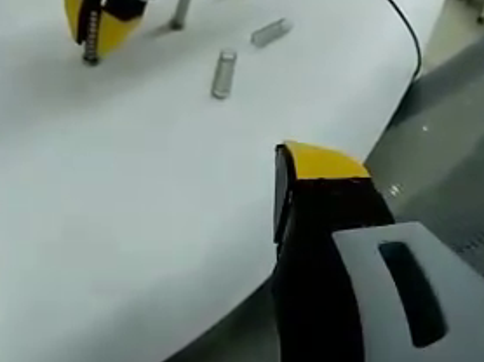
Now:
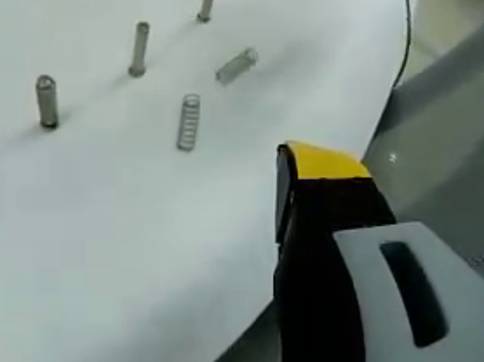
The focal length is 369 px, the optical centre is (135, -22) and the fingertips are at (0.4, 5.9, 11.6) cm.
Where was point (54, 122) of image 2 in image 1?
[95, 58]
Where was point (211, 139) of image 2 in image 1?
[244, 93]
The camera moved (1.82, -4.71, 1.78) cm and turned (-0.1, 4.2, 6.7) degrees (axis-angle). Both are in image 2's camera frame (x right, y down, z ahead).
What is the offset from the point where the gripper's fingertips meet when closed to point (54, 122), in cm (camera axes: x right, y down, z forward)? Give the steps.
Match in image 1: (95, 58)
Lens distortion: too large to triangulate
Depth by eye ~ 27.8 cm
Right of the camera ~ -6.5 cm
Down from the camera ~ 11.7 cm
Offset = (right, down, depth) - fingertips = (-6.5, 11.7, 27.8) - (0.4, 5.9, 11.6) = (-6.9, 5.8, 16.2) cm
Would the fingertips close on that exact spot? no
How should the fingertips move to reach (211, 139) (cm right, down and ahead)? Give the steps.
Match in image 1: (244, 93)
Lens distortion: too large to triangulate
Depth by eye ~ 28.3 cm
Right of the camera ~ 6.4 cm
Down from the camera ~ 13.5 cm
Offset = (right, down, depth) - fingertips = (6.4, 13.5, 28.3) - (0.4, 5.9, 11.6) = (6.0, 7.6, 16.7) cm
Would the fingertips close on that exact spot? no
